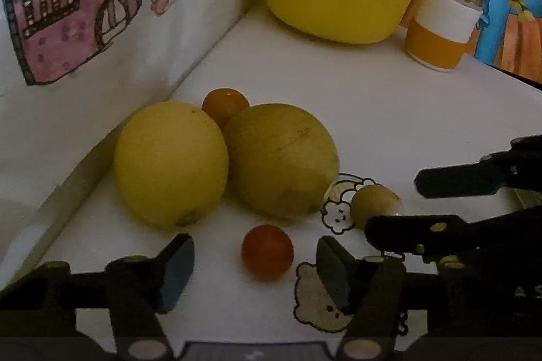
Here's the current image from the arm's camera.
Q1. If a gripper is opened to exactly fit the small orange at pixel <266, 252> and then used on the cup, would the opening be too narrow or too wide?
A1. too narrow

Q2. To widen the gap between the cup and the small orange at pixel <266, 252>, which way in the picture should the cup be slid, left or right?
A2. right

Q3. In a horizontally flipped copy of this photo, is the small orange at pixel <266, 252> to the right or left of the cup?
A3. right

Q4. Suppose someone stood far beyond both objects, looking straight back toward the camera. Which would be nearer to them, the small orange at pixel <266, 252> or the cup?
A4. the cup

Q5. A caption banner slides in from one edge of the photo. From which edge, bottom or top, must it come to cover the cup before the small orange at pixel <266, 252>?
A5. top

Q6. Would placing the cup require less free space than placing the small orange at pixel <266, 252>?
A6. no

